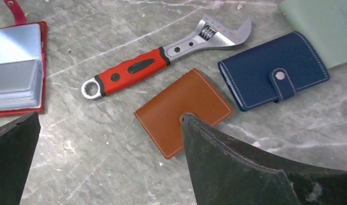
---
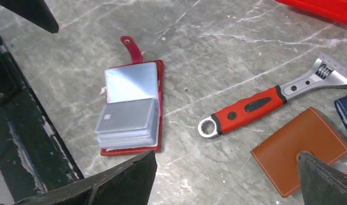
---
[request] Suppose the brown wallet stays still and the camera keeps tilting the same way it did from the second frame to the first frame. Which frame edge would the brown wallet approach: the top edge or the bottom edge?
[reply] the top edge
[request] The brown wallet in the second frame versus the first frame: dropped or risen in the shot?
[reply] dropped
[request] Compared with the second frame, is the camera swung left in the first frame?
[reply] no
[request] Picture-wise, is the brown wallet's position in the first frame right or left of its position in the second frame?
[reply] left
